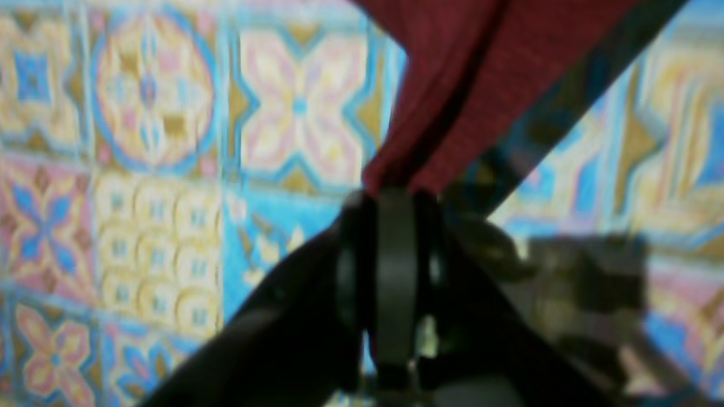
Say the depth of the spot at pixel (x=471, y=138). I need it in cm. Answer: 17.8 cm
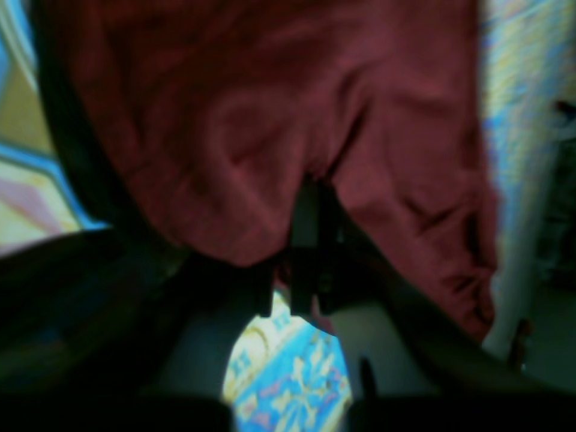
Say the depth of the spot at pixel (x=88, y=306). I need it in cm. Answer: 9.6 cm
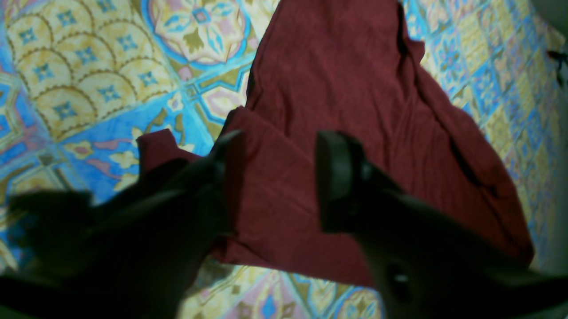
Say the depth of the spot at pixel (x=296, y=250). I need it in cm. Answer: 23.8 cm
